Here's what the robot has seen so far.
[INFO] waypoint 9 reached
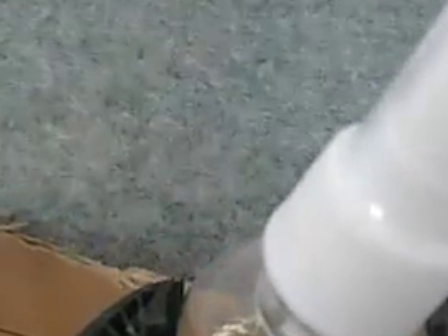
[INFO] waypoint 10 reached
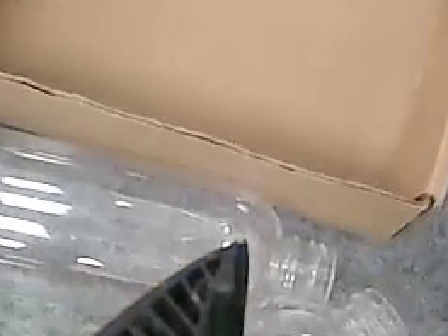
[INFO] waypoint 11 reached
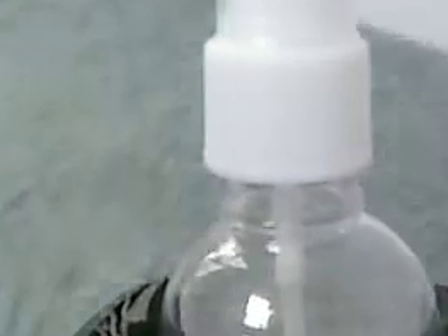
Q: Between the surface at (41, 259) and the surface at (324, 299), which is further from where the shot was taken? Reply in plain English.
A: Probably the surface at (41, 259).
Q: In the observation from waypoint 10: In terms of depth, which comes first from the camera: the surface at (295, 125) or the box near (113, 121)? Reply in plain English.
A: Pretty sure it's the box near (113, 121).
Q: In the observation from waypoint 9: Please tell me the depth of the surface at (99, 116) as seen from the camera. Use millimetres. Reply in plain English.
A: About 277 millimetres from the camera.
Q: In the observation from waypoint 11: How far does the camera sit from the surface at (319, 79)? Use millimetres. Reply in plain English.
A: Estimated at 98 millimetres.
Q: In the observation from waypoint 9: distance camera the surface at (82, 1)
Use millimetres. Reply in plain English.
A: Estimated at 305 millimetres.
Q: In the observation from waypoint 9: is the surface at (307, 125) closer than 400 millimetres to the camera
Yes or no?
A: yes
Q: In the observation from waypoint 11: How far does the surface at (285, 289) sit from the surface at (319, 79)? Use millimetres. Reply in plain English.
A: 31 millimetres or so.
